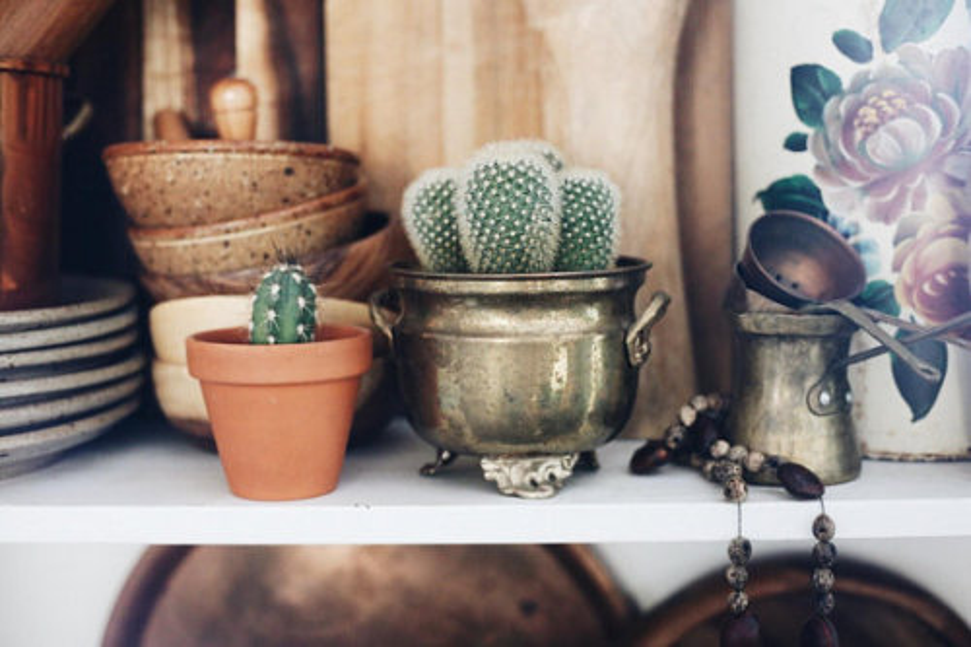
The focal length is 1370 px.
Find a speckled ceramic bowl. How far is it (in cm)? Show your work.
Pixel: (222, 179)
Opposite edges: (111, 183), (358, 170)
Span in pixels = sqrt((358 - 111)^2 + (183 - 170)^2) = 247 px
Actual span: about 14.2 cm
Depth = focal length * actual span / span in pixels = 1370 * 14.2 / 247 = 78.8 cm
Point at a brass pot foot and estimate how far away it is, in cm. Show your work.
Pixel: (529, 475)
Opposite edges: (482, 475), (571, 473)
Span in pixels = sqrt((571 - 482)^2 + (475 - 473)^2) = 89 px
Actual span: about 4.8 cm
Depth = focal length * actual span / span in pixels = 1370 * 4.8 / 89 = 73.9 cm
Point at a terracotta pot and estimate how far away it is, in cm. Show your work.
Pixel: (280, 407)
Opposite edges: (280, 500), (282, 344)
Span in pixels = sqrt((282 - 280)^2 + (500 - 344)^2) = 156 px
Actual span: about 8.1 cm
Depth = focal length * actual span / span in pixels = 1370 * 8.1 / 156 = 71.1 cm
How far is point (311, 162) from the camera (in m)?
0.797
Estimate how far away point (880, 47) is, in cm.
77.3
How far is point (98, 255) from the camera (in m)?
0.925
